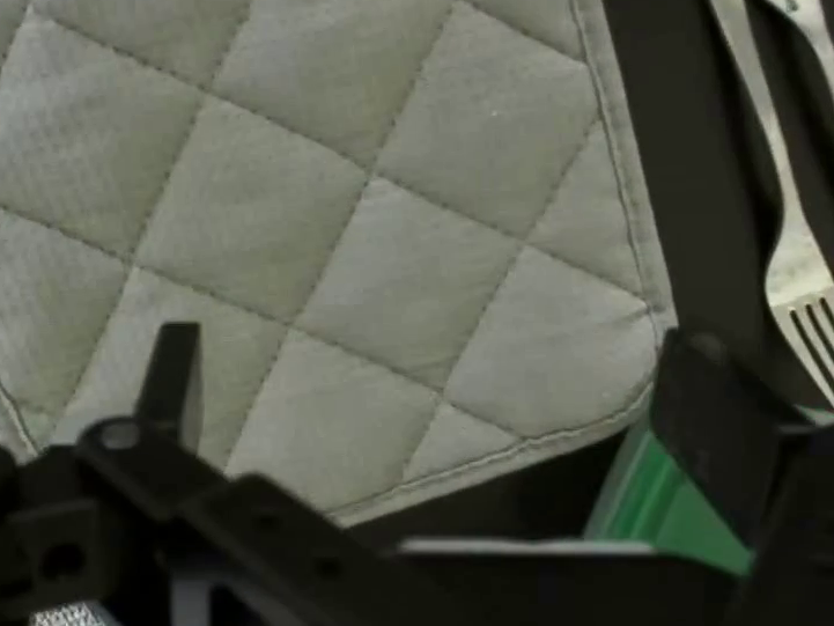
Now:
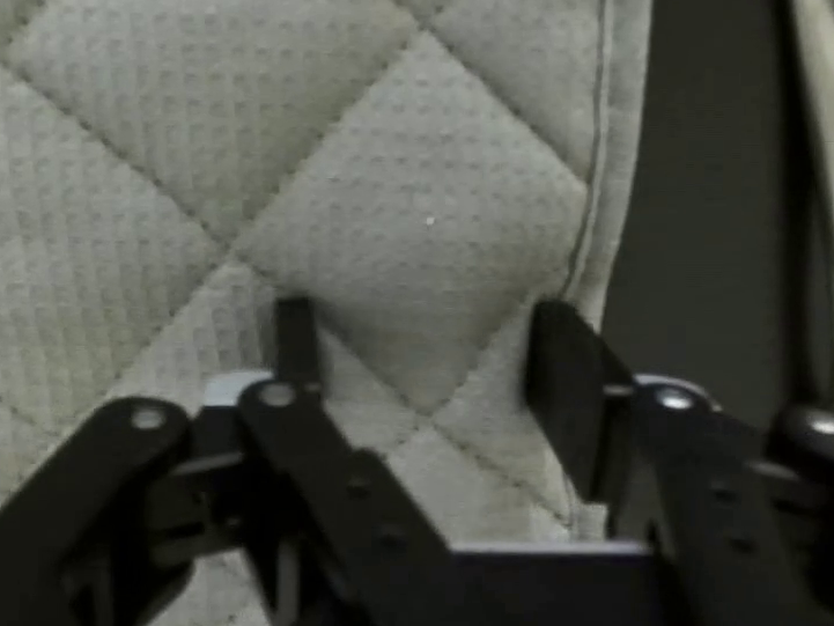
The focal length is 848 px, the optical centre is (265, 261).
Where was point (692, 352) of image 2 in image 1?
[683, 194]
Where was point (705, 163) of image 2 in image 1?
[663, 71]
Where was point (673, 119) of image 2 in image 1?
[638, 49]
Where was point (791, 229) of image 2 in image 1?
[727, 100]
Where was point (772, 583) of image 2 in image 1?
on the gripper
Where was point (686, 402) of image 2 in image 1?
on the gripper
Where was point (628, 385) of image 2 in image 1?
on the gripper
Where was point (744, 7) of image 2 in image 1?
out of view
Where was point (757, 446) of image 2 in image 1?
on the gripper
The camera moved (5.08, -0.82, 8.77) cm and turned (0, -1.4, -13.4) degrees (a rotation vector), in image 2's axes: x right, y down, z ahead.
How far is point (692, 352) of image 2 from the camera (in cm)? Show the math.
In image 1: (683, 194)
Lens distortion: small
Corrected for the turn = (683, 194) rotated by (0, 1.4, 13.4) degrees = (713, 296)
Parallax in y = 296 - 352 = -56 px
Pixels from centre = 296 - 261 = 35 px
Depth = (focal length * move down - pixels from centre * move ahead) / parallax = (848 * (-0.82) - 35 * 8.77) / (-56) = (-695.36 - 306.95) / (-56) = -1002.31 / (-56) = 17.9 cm
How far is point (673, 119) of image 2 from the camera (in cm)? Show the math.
In image 1: (638, 49)
Lens distortion: small
Corrected for the turn = (638, 49) rotated by (0, 1.4, 13.4) degrees = (702, 142)
Parallax in x = 702 - 673 = 29 px
Pixels from centre = 702 - 265 = 437 px
Depth = (focal length * move right - pixels from centre * move ahead) / parallax = (848 * 5.08 - 437 * 8.77) / 29 = (4307.84 - 3832.49) / 29 = 475.35 / 29 = 16.4 cm
